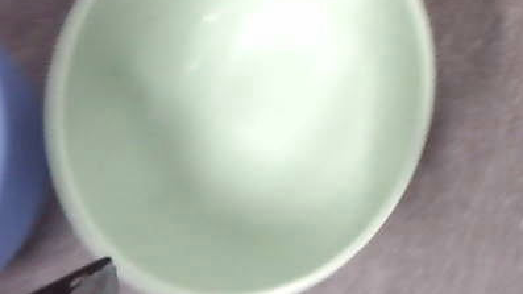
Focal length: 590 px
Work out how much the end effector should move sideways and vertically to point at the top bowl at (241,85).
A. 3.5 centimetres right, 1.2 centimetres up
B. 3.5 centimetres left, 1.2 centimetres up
B

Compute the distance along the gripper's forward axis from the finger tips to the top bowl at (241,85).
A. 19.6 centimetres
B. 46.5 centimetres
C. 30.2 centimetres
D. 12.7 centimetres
D

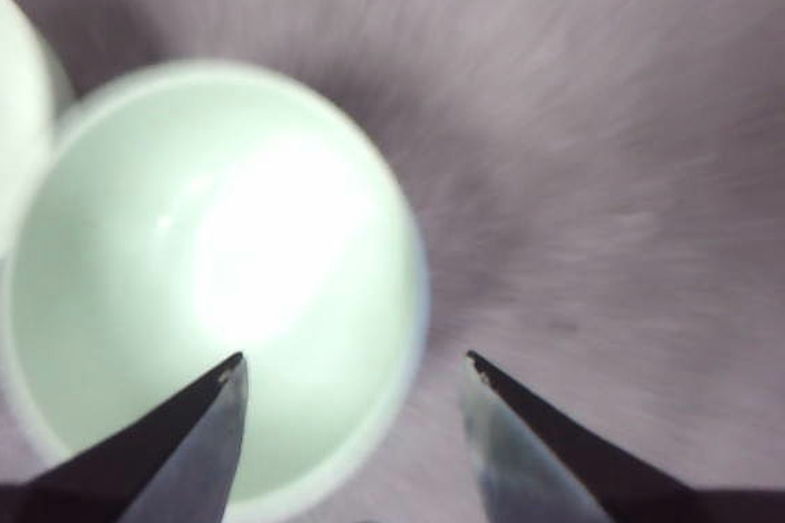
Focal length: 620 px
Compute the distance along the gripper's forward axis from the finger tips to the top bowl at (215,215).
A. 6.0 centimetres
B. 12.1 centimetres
B

